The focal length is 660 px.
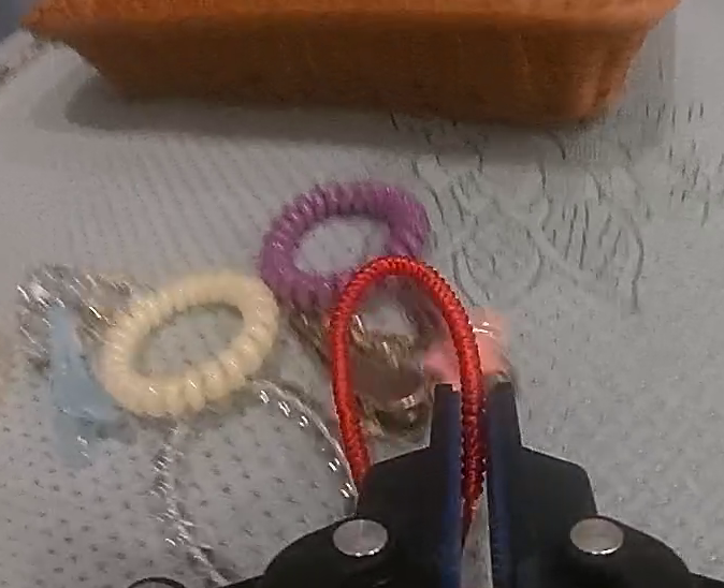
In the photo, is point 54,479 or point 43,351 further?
point 43,351

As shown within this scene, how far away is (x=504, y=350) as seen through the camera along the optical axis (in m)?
0.170

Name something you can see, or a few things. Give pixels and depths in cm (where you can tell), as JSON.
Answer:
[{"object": "cream coil band", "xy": [185, 346]}, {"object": "red cord bracelet", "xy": [406, 334]}, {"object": "purple coil band", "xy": [342, 233]}, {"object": "silver chain", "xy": [176, 497]}, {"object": "light blue clip", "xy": [74, 383], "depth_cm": 19.2}, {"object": "brown wicker basket", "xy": [367, 24], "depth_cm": 19.5}]

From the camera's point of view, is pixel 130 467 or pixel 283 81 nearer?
pixel 130 467

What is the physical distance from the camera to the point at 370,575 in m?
0.075

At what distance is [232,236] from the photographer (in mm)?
225

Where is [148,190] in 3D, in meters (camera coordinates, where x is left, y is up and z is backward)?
(0.087, 0.040, -0.256)

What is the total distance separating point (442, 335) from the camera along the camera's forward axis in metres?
0.172

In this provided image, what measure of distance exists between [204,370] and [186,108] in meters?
0.174

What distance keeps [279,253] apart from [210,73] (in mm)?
108

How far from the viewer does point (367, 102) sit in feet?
0.830

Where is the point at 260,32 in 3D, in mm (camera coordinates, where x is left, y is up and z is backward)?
(39, 92, -223)

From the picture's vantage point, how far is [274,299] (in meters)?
0.191

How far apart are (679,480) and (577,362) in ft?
0.138

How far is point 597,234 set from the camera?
0.194 metres

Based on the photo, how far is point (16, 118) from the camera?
34.5 centimetres

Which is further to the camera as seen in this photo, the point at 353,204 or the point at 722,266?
the point at 353,204

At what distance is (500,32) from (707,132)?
9.9 centimetres
